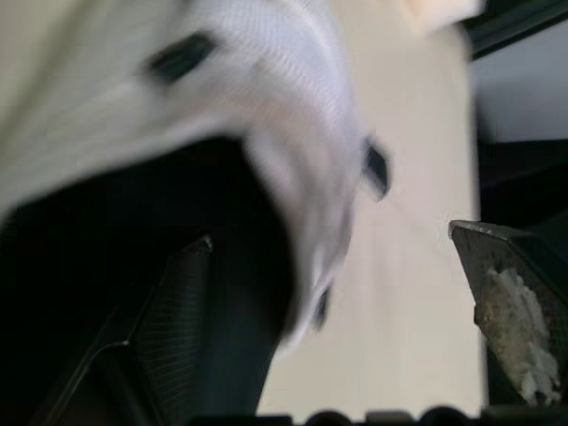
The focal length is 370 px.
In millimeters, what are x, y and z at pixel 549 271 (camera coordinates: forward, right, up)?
(67, 50, -11)

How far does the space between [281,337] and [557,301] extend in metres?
0.072

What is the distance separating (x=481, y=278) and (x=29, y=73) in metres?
0.119

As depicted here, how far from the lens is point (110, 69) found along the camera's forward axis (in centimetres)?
10.0

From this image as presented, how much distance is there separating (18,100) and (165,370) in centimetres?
7.1

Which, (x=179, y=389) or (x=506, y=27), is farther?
(x=506, y=27)

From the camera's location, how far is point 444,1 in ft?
0.836

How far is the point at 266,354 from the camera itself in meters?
0.106

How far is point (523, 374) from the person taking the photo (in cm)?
7.0

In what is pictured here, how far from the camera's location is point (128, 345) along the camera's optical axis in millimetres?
62

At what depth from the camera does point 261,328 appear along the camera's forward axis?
0.353 feet

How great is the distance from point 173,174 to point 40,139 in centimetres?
3.4

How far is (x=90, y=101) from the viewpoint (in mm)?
96

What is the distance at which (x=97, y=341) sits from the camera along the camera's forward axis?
6.1 centimetres

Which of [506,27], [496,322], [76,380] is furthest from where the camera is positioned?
[506,27]

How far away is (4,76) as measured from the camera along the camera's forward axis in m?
0.081

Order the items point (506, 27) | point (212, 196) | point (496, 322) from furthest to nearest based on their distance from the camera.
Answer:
point (506, 27) > point (212, 196) > point (496, 322)

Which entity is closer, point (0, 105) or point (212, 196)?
point (0, 105)

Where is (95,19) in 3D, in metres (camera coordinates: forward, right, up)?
(0.102, -0.054, 0.055)

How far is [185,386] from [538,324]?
0.241ft

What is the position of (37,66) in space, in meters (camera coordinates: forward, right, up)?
(0.087, -0.060, 0.036)

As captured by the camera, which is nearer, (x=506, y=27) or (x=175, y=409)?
(x=175, y=409)

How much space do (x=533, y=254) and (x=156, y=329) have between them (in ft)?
0.253
